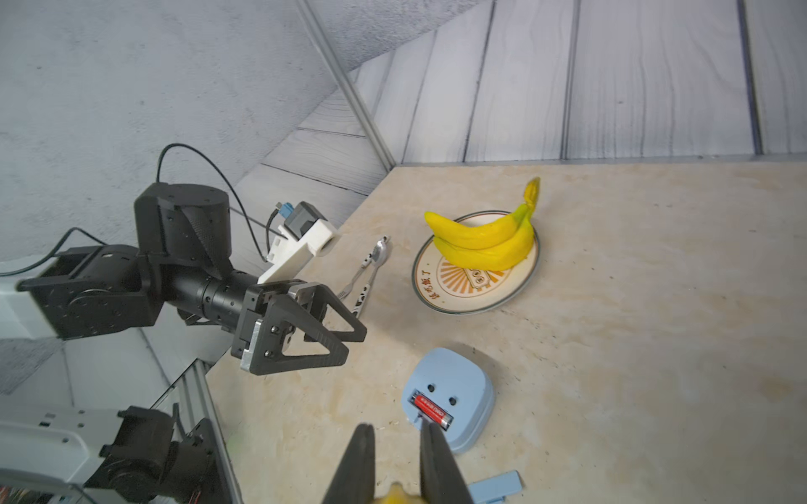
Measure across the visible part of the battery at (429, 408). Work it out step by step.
True size ~ 5.2 cm
Edges: (412, 394), (450, 424)
Size in the image = sqrt((450 - 412)**2 + (424 - 394)**2) = 48 px
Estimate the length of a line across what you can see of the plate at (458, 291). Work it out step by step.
True size ~ 18.6 cm
Edges: (411, 277), (536, 270)
Size in the image = sqrt((536 - 411)**2 + (277 - 270)**2) = 125 px
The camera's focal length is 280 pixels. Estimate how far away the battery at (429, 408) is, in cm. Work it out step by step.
Distance from the camera = focal length * true size / size in the image = 280 * 5.2 / 48 = 30.3 cm
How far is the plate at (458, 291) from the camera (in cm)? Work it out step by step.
Distance from the camera = focal length * true size / size in the image = 280 * 18.6 / 125 = 41.7 cm
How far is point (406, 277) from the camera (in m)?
0.507
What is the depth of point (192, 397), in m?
0.565
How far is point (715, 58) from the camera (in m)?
0.337
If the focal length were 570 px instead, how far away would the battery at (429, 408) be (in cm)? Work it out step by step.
Distance from the camera = focal length * true size / size in the image = 570 * 5.2 / 48 = 61.8 cm
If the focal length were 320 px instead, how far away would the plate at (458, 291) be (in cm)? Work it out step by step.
Distance from the camera = focal length * true size / size in the image = 320 * 18.6 / 125 = 47.6 cm
